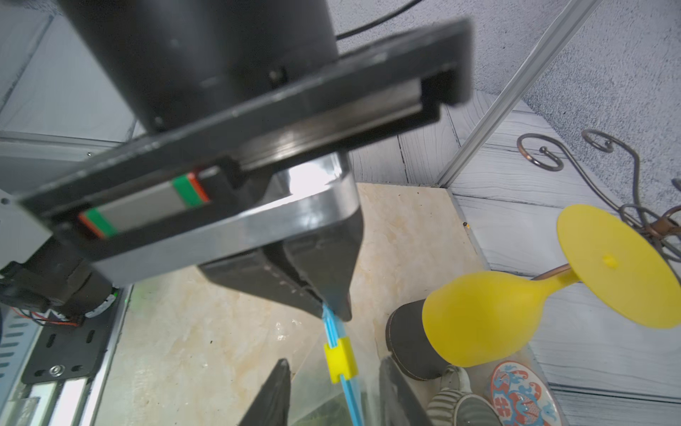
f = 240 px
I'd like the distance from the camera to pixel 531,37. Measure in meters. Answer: Maybe 0.453 meters.
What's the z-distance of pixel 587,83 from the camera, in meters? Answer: About 0.423 meters.
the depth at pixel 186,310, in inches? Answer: The camera is 14.4 inches from pixel 186,310.
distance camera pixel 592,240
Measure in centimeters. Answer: Roughly 14.7 centimeters from the viewpoint.
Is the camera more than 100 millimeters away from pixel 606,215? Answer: yes
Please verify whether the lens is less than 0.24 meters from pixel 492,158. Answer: no
